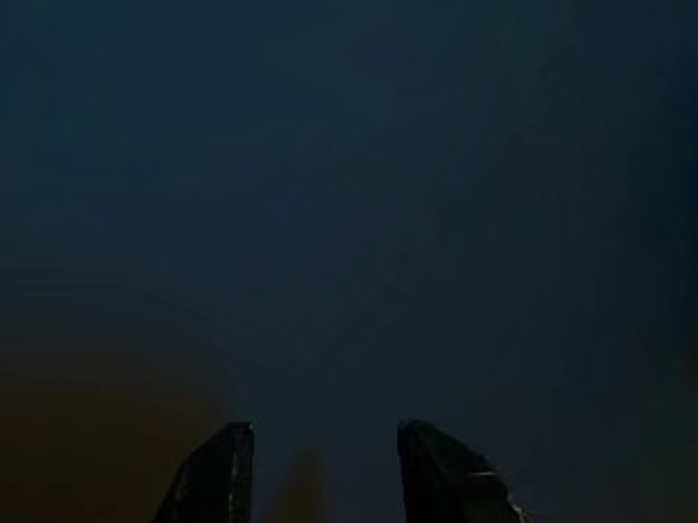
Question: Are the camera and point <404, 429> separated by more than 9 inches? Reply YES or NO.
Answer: NO

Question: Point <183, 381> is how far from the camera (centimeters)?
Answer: 10.6 centimeters

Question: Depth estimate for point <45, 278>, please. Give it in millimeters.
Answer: 102 millimeters

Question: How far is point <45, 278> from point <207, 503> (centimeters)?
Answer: 3.5 centimeters

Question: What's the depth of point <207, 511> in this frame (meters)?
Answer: 0.086 meters

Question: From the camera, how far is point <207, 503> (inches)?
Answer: 3.6 inches

